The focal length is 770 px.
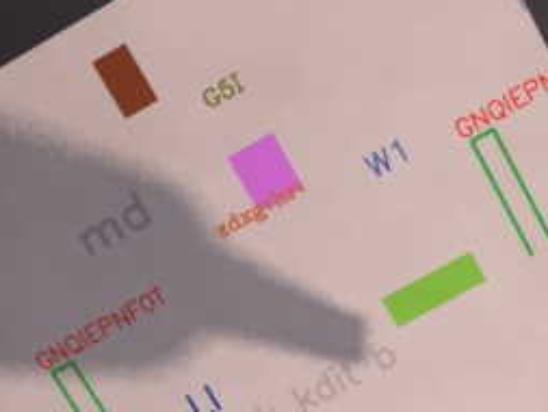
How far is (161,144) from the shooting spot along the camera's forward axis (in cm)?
21.1

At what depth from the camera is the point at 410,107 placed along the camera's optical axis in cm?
20.1

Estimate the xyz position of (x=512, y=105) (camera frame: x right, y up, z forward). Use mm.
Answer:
(62, 27, 197)

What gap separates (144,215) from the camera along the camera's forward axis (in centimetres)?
21.4

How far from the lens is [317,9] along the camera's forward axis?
0.660 feet

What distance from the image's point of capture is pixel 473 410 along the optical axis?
0.208m

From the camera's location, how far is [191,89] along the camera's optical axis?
208mm

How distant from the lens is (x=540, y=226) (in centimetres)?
19.9

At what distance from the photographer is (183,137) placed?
0.689 ft

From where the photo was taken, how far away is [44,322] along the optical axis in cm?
22.1
